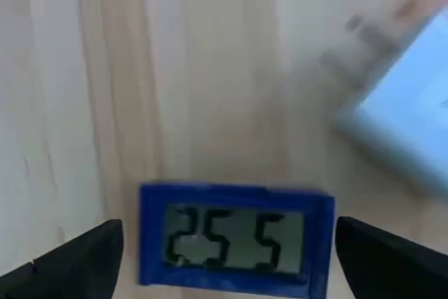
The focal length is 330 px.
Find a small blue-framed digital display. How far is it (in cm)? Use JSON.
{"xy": [234, 241], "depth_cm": 10.9}
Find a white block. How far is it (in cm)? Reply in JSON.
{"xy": [435, 111], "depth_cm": 8.7}
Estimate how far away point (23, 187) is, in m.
0.130
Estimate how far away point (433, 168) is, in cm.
9.1
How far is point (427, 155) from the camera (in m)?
0.090
